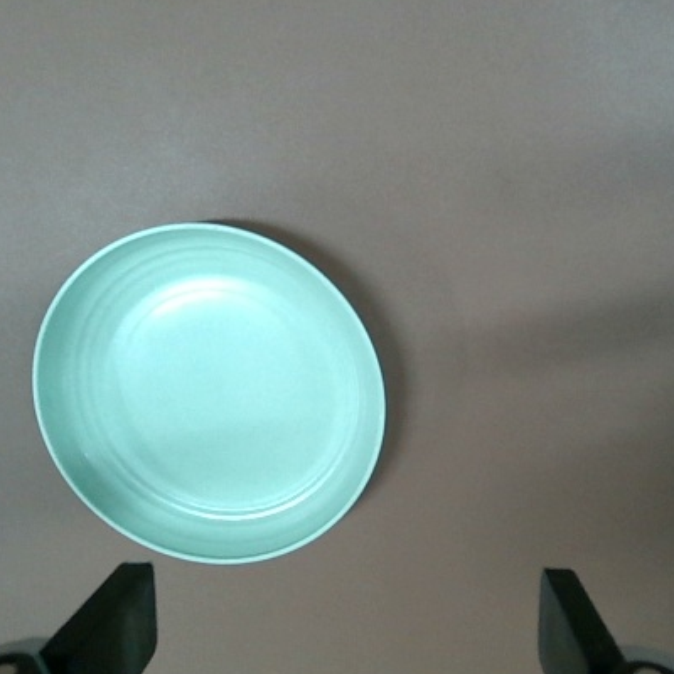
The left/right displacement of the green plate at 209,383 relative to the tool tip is 3.8 in left.
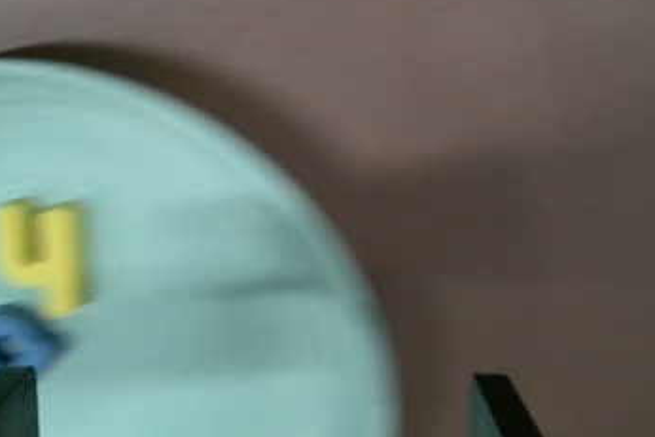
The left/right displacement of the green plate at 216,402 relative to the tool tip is 0.6 in left.
